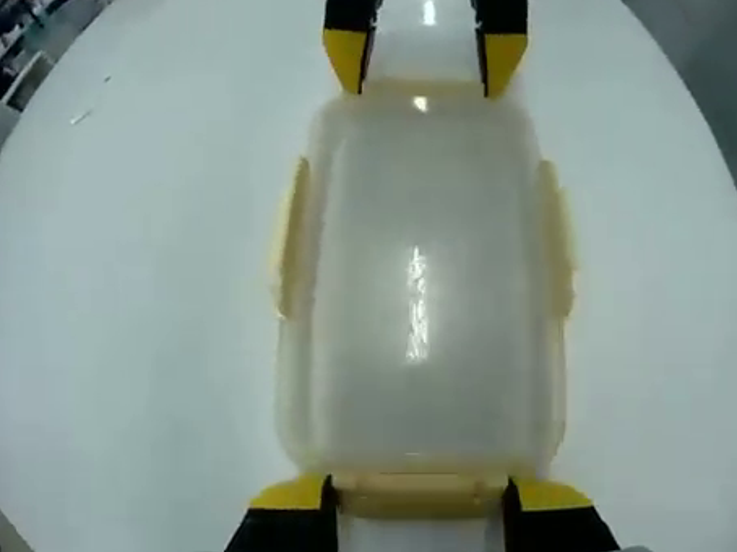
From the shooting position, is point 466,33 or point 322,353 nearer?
point 322,353

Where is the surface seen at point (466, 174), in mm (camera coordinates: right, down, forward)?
(44, -48, 150)

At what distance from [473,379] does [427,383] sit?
0.018 m

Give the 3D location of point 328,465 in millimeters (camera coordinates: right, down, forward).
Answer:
(-17, 72, 119)

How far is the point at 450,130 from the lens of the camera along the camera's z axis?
0.160 metres

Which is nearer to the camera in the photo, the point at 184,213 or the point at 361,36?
the point at 361,36

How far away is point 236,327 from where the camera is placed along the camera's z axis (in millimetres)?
143

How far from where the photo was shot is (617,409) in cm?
10.7

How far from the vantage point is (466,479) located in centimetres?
9.9

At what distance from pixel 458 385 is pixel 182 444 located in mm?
128

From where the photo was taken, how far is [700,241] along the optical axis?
123mm

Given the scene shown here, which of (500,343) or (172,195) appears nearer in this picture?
(500,343)

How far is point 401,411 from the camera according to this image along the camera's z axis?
0.122 metres

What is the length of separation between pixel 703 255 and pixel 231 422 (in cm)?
25.2

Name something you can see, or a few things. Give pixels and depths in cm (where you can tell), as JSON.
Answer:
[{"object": "yellow end latch", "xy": [421, 497], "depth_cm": 9.9}, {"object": "clear plastic food container", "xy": [421, 284]}, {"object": "round white table", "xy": [130, 252], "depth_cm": 17.0}]

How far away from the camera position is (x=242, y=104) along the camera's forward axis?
19.1 centimetres

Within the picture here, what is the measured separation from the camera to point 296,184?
162mm

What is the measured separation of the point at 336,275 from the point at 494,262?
0.065 metres
